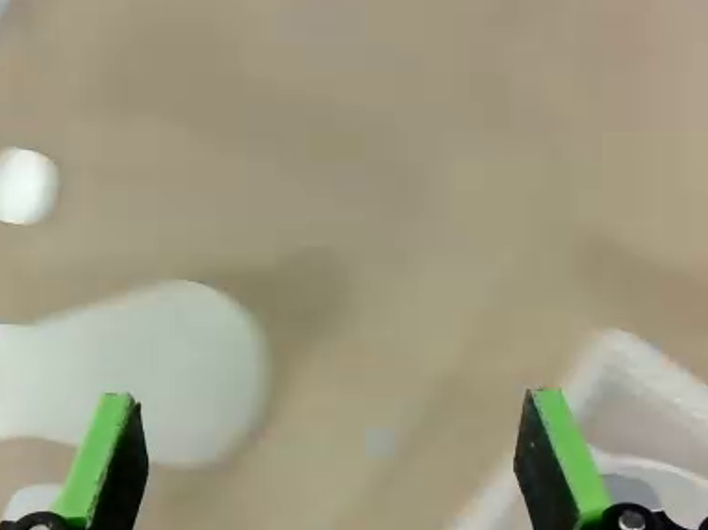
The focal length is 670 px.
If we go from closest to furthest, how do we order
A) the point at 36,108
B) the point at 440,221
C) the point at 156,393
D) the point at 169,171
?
the point at 156,393 → the point at 440,221 → the point at 169,171 → the point at 36,108

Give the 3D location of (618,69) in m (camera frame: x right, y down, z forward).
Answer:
(0.138, -0.099, 0.320)

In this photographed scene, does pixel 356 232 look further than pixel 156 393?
Yes

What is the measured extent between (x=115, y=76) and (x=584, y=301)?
331mm

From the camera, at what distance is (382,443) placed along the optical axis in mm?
339

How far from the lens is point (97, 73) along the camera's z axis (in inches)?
17.08

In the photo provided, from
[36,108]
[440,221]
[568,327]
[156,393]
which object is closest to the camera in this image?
[156,393]

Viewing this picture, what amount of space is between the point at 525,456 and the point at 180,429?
0.687ft

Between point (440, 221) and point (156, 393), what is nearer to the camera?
point (156, 393)

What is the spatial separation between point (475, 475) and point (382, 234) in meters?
0.133

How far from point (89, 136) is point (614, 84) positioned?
332 millimetres

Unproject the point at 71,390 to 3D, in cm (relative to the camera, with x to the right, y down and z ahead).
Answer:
(-11.1, 5.0, 24.6)

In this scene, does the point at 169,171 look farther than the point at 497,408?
Yes

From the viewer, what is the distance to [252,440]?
0.362 metres

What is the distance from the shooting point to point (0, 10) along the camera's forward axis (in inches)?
18.99

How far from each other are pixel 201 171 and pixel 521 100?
19.1cm

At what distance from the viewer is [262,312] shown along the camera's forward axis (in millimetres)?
369

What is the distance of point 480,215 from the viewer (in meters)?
0.336

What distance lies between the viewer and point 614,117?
1.043ft

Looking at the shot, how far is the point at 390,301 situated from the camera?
0.347 metres

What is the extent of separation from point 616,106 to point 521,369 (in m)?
0.141

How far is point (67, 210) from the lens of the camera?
0.426 metres

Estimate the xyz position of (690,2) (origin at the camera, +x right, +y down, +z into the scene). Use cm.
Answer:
(18.2, -13.7, 30.9)
